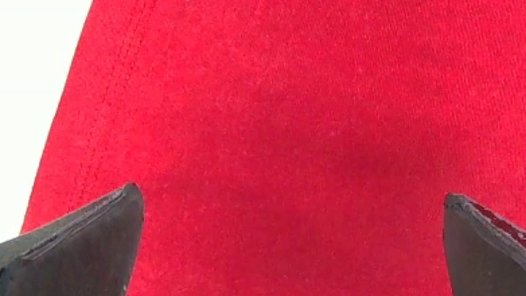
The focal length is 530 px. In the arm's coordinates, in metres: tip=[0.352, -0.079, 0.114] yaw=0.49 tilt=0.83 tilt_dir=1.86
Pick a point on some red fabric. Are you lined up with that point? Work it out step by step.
Red fabric: at (359, 16)
Going straight down, the gripper lands at: (254, 163)
Offset right in the picture ≈ 0.049 m
Offset up in the picture ≈ 0.069 m
Picture right, in the arm's axes = (cos(yaw), sin(yaw)) = (cos(0.49), sin(0.49)) = (0.882, 0.471)
Picture up, in the arm's axes = (-sin(yaw), cos(yaw)) = (-0.471, 0.882)
Move = offset right · picture right + offset up · picture up = 0.049 · (0.882, 0.471) + 0.069 · (-0.471, 0.882) = (0.011, 0.084) m
New position = tip + move = (0.352, -0.079) + (0.011, 0.084) = (0.363, 0.005) m
Length of the move = √(0.011² + 0.084²) = 0.085 m
Lined up (within 0.02 m)? 0.085 ≥ 0.02, so no
